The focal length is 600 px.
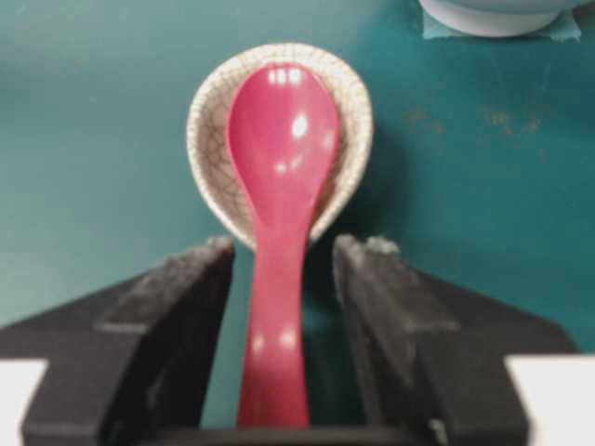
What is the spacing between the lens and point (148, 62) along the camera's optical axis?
0.852 feet

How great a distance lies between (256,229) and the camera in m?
0.181

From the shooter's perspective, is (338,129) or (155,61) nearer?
(338,129)

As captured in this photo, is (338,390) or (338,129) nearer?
(338,390)

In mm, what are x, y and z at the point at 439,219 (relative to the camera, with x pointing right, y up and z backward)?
(48, 4, -201)

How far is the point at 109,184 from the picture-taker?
219mm

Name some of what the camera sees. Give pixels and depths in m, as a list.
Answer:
- spoon [279,185]: 0.192 m

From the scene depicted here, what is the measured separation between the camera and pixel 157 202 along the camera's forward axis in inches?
8.40

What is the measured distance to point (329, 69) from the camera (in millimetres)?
210

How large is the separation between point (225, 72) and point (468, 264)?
0.340 feet

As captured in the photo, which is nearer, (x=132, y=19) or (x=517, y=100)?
(x=517, y=100)

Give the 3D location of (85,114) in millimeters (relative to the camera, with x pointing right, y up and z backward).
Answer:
(-83, 47, -242)

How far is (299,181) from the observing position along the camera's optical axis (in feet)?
0.629

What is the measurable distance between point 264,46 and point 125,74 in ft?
0.246

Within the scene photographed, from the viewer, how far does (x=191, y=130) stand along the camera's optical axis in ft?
0.653

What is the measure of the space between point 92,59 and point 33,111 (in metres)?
0.037

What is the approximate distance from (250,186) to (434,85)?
9.6 cm

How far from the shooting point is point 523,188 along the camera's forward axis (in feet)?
0.677
